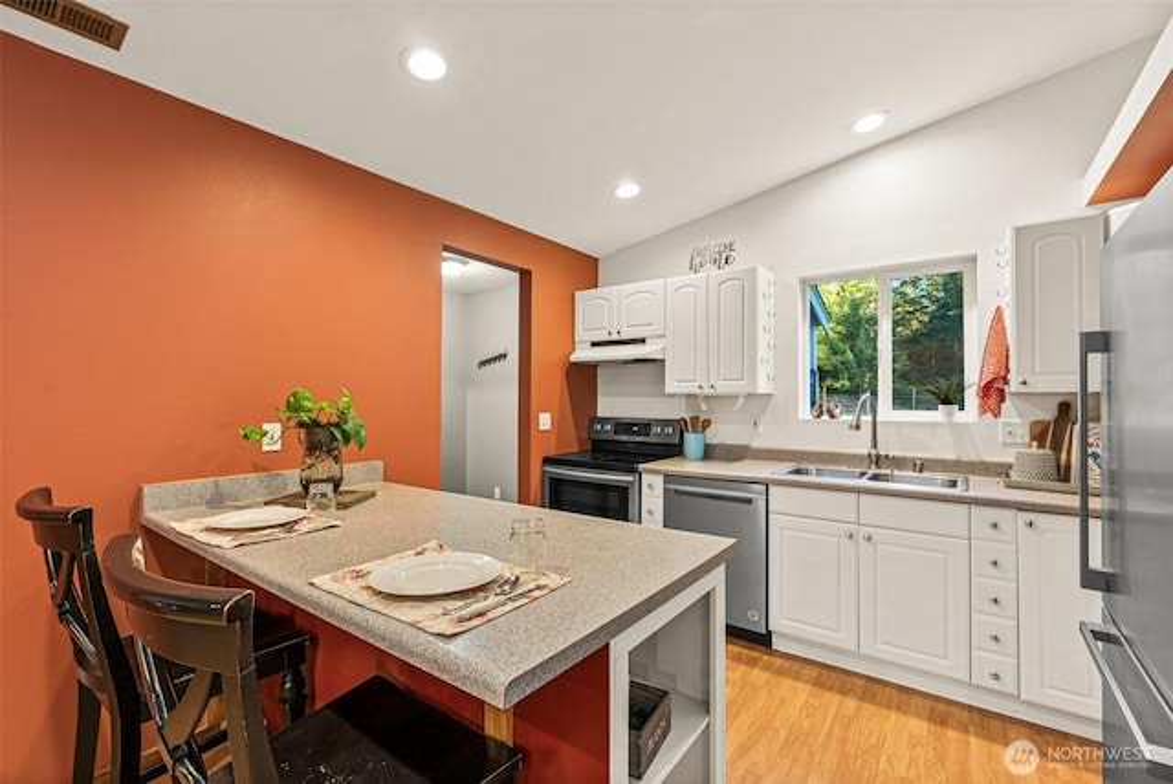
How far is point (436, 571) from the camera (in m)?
1.112
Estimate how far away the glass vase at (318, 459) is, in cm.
194.2
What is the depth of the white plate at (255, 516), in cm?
160.4
